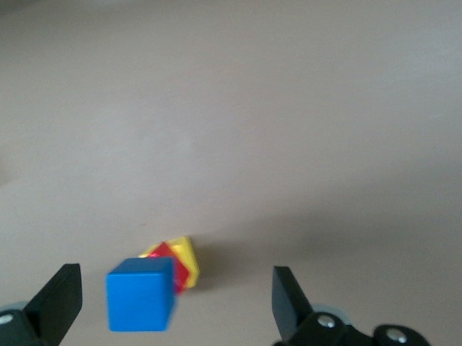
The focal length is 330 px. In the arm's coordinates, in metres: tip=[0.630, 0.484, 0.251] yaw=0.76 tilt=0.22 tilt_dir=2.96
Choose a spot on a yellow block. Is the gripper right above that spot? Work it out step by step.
Yellow block: pixel (181, 245)
Going straight down, the gripper lands at: (218, 215)
Gap right in the picture ≈ -0.042 m
Gap up in the picture ≈ -0.032 m
Picture right, in the arm's axes = (cos(yaw), sin(yaw)) = (cos(0.76), sin(0.76)) = (0.725, 0.689)
Picture up, in the arm's axes = (-sin(yaw), cos(yaw)) = (-0.689, 0.725)
Move = gap right * picture right + gap up * picture up = -0.042 * (0.725, 0.689) + (-0.032) * (-0.689, 0.725) = (-0.008, -0.052) m
Goal = tip + move = (0.630, 0.484) + (-0.008, -0.052) = (0.622, 0.432) m
Length of the move = sqrt((-0.008)^2 + (-0.052)^2) = 0.053 m
Lined up (within 0.02 m)? 0.053 >= 0.02, so no
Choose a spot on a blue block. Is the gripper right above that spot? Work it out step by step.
Blue block: pixel (141, 295)
Going straight down, the gripper lands at: (218, 215)
Gap right in the picture ≈ -0.049 m
Gap up in the picture ≈ -0.044 m
Picture right, in the arm's axes = (cos(yaw), sin(yaw)) = (cos(0.76), sin(0.76)) = (0.725, 0.689)
Picture up, in the arm's axes = (-sin(yaw), cos(yaw)) = (-0.689, 0.725)
Move = gap right * picture right + gap up * picture up = -0.049 * (0.725, 0.689) + (-0.044) * (-0.689, 0.725) = (-0.005, -0.066) m
Goal = tip + move = (0.630, 0.484) + (-0.005, -0.066) = (0.625, 0.418) m
Length of the move = sqrt((-0.005)^2 + (-0.066)^2) = 0.066 m
Lined up (within 0.02 m)? 0.066 >= 0.02, so no
